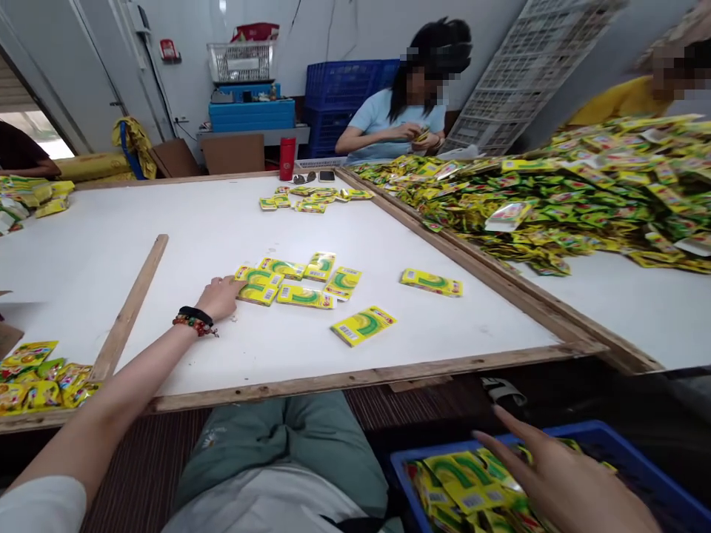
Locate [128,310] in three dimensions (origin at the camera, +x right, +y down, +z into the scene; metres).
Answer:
(-0.436, 0.121, 0.335)

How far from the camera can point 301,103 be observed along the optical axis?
2477 millimetres

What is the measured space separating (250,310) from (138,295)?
0.847 feet

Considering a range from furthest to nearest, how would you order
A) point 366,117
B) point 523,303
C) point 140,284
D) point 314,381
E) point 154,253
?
point 366,117
point 523,303
point 154,253
point 140,284
point 314,381

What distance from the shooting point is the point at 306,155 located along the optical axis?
8.167ft

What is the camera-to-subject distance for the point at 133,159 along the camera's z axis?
132.4 cm

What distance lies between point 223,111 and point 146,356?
2449mm

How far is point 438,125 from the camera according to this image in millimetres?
1441

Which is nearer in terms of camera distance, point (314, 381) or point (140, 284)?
point (314, 381)

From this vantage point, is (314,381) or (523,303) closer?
(314,381)

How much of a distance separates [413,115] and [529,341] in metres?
1.297

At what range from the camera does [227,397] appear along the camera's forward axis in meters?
0.291

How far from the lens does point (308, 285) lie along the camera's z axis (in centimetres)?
52.8

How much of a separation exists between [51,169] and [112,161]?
29.83 inches

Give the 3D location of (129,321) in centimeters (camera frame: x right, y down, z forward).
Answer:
(-41.6, 14.5, 32.0)

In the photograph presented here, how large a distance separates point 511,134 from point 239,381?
3.916m

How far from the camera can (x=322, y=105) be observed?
203.6 cm

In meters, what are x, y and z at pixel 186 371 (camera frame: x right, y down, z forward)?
(-0.261, 0.232, 0.306)

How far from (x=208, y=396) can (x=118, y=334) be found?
0.228 m

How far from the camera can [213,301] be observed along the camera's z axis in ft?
1.159

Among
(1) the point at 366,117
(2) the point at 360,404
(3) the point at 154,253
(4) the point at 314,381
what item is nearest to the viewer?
(4) the point at 314,381

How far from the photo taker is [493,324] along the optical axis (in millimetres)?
598
